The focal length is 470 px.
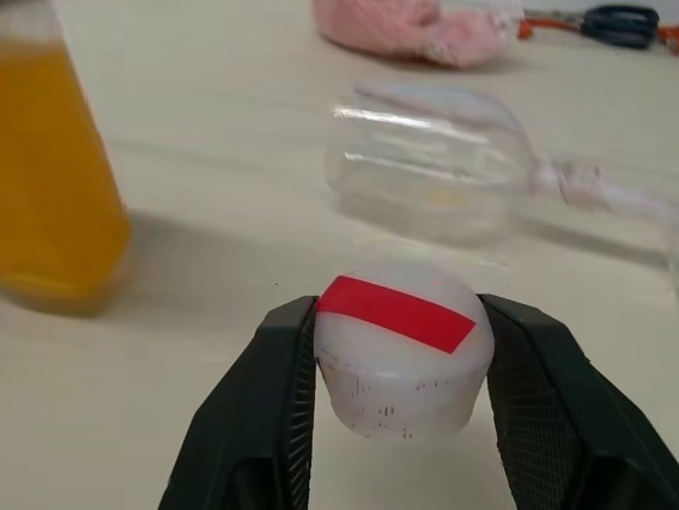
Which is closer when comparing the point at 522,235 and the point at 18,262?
the point at 18,262

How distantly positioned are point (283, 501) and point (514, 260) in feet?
0.660

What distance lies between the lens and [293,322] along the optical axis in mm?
80

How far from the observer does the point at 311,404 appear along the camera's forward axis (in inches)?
3.08

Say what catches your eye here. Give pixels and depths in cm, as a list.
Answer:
- cap (400, 345): 8.0 cm

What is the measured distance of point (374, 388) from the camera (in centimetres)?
7.7

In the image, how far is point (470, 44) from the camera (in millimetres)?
413

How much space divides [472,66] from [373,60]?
0.303 feet

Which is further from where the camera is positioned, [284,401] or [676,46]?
[676,46]

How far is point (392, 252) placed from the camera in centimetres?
23.5

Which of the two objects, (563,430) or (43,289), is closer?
(563,430)

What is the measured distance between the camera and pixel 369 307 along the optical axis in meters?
0.087

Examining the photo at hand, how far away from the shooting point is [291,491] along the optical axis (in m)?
0.061

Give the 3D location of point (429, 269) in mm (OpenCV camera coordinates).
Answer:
(18, 3, 96)

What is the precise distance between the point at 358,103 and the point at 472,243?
0.091m

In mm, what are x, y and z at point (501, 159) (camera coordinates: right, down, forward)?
(77, -45, 223)

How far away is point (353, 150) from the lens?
9.32 inches

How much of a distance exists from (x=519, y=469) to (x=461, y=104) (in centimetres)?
18.7
